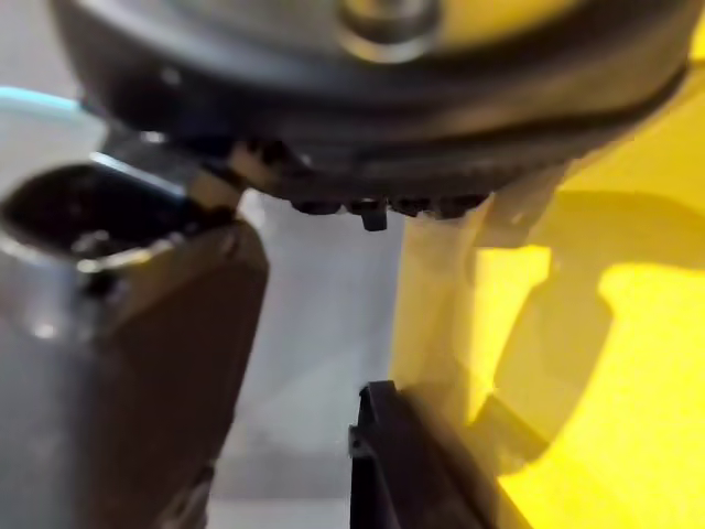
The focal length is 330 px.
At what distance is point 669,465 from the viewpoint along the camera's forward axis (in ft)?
0.21

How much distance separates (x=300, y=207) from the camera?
9.7cm

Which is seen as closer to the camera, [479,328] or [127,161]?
[127,161]

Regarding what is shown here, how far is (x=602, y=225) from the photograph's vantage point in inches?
3.19

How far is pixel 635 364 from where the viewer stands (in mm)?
72

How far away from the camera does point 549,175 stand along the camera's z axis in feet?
0.31

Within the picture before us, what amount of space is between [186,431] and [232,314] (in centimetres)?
2.3

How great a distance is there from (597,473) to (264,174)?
101mm

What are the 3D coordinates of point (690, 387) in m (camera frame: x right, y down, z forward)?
(0.063, 0.022, 0.062)

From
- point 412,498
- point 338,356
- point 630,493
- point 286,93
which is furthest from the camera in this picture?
point 338,356

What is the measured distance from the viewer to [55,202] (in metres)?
0.05

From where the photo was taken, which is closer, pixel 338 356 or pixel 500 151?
pixel 500 151

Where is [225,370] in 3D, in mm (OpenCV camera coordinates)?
(-28, 21, 70)

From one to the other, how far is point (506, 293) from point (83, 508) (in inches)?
4.47

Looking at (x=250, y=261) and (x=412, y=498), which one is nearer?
(x=250, y=261)

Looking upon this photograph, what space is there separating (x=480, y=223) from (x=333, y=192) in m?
0.07

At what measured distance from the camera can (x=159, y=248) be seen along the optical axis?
5.2 cm

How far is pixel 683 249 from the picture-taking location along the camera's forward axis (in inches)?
2.58

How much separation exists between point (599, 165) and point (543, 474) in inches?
3.23

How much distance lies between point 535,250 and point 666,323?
37 millimetres

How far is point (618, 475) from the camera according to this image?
73 mm

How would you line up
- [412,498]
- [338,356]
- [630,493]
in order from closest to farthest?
[630,493] < [412,498] < [338,356]

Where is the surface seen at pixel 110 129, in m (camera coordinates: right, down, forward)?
(-0.042, -0.023, 0.055)
